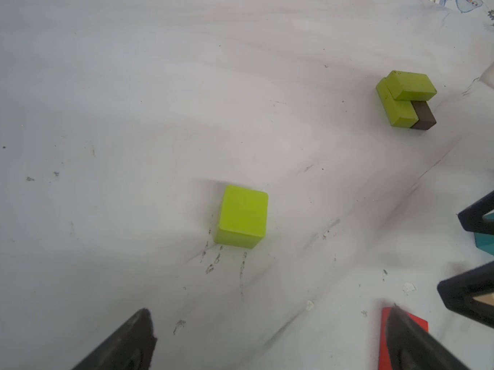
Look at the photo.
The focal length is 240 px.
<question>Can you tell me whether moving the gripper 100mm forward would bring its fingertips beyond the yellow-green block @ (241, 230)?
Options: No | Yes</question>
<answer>Yes</answer>
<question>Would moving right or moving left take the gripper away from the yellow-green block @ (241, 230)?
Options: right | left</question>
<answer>right</answer>
